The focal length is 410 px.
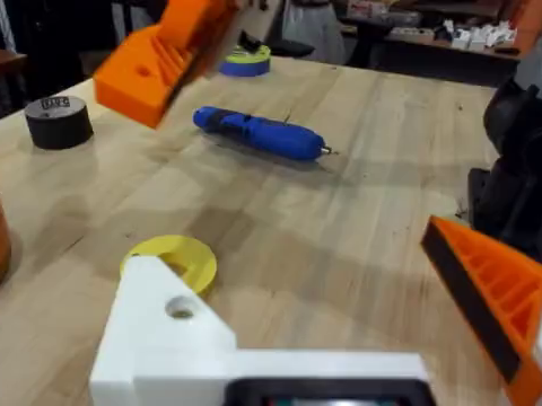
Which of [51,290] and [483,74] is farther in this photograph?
[483,74]

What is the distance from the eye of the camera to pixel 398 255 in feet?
1.421

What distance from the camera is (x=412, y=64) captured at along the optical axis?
1.868 metres

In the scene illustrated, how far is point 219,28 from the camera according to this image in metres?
0.268

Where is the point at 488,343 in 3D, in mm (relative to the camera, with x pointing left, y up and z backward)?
(-82, -53, -164)

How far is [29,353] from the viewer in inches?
12.00

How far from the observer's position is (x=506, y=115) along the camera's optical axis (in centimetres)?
38.5

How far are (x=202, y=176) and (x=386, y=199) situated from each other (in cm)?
23.2

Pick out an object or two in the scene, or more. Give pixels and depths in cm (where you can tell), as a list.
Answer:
- blue screwdriver (260, 131): 57.3 cm
- yellow ring disc (175, 259)
- bare white holder (171, 328): 11.8 cm

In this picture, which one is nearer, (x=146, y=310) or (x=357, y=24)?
(x=146, y=310)

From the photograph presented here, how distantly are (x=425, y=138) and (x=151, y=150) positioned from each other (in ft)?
1.376

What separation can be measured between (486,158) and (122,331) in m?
0.622

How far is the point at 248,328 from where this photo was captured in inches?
13.51

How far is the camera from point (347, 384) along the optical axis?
0.099m

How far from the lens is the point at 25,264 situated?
1.245ft

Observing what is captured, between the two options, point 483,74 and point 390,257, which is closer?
point 390,257

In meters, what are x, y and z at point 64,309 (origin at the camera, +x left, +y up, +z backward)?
(0.179, -0.093, -0.342)

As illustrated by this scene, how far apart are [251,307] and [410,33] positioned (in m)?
1.744
